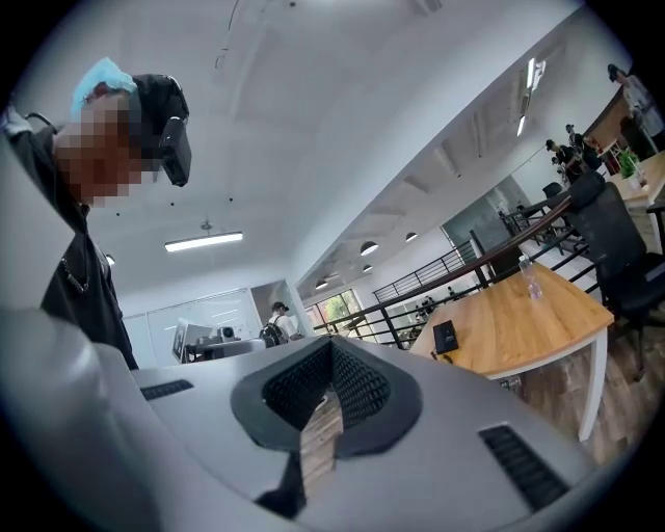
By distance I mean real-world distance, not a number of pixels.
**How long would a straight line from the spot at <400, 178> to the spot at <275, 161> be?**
About 2.03 metres.

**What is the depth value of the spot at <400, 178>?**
About 1.52 metres.

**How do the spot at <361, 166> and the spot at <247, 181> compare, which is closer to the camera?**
The spot at <361, 166>.

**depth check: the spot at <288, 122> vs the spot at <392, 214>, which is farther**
The spot at <392, 214>.

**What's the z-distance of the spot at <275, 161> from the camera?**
About 2.31 metres.

